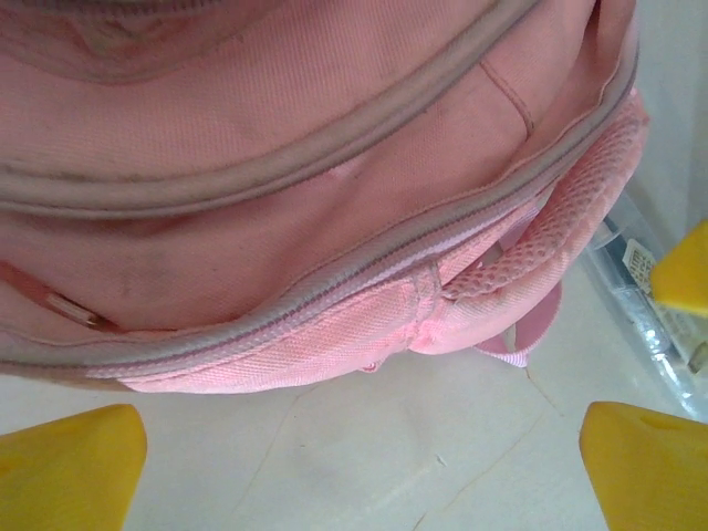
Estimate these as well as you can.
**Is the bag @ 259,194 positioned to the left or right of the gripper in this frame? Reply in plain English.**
Pretty sure it's left.

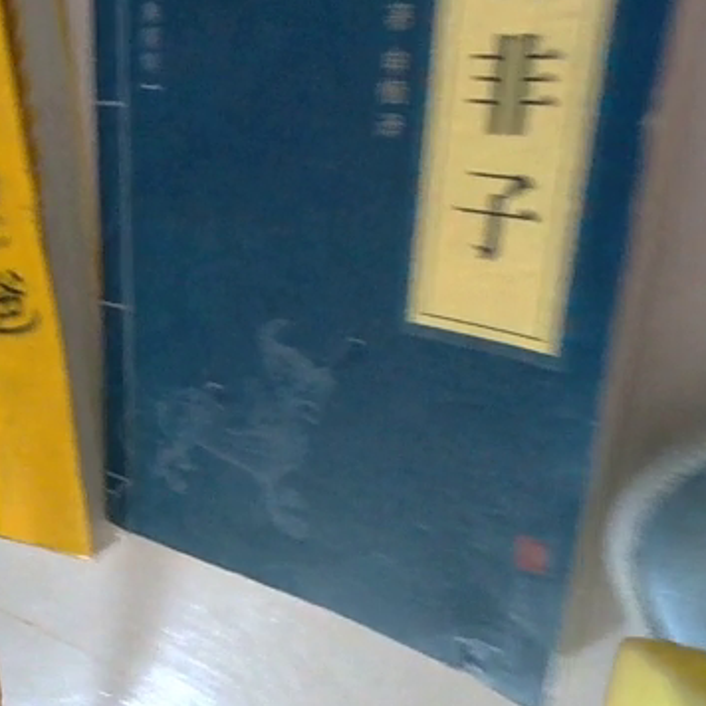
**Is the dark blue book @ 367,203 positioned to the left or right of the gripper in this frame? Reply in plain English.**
Pretty sure it's right.

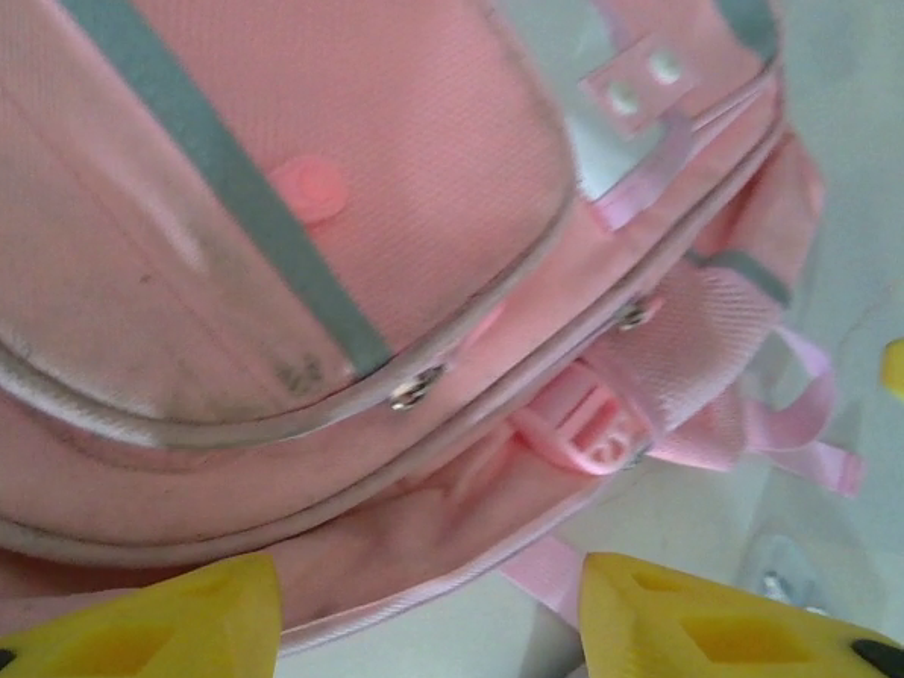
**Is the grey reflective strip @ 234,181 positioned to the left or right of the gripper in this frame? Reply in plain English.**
Pretty sure it's left.

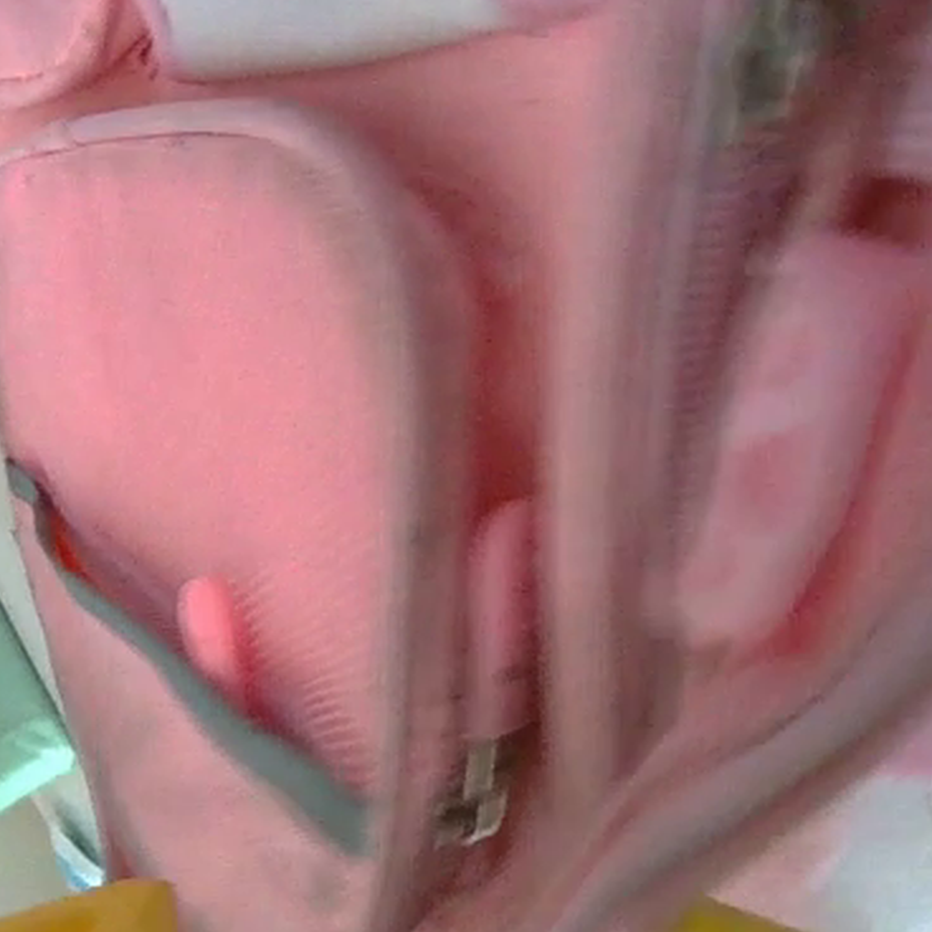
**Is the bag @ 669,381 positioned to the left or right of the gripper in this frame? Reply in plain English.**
Pretty sure it's right.

